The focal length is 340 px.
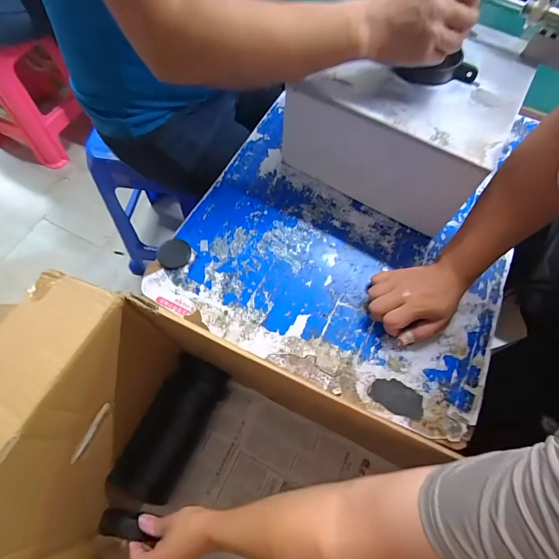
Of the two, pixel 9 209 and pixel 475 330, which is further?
pixel 9 209

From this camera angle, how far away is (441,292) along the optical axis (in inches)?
18.34

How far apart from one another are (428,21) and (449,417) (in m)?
0.478

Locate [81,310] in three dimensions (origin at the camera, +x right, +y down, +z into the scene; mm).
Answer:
(-260, 41, 443)

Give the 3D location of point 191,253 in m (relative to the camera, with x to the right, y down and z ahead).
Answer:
(-0.139, -0.041, 0.528)

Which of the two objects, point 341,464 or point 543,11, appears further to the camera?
point 341,464

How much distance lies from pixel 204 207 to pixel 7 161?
4.715 feet

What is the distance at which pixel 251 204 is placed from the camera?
57.1 centimetres

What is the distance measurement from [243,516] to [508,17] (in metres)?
0.831

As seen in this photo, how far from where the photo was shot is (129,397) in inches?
24.70

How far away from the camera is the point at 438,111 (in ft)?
1.494

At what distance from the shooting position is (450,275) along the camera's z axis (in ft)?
1.557

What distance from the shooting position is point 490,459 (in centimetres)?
26.9

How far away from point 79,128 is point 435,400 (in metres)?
1.731

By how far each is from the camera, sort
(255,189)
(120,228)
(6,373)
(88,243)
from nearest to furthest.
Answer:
(6,373)
(255,189)
(120,228)
(88,243)

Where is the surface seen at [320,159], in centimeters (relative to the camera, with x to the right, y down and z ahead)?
(6.8, -20.0, 56.0)

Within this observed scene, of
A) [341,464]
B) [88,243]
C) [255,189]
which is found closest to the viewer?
[255,189]

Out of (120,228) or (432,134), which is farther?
(120,228)

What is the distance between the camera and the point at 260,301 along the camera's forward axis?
0.499 m

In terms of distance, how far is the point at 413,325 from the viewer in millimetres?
464

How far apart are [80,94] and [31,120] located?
94.4cm

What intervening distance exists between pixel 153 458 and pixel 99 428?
169 mm

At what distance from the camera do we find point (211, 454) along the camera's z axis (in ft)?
2.281
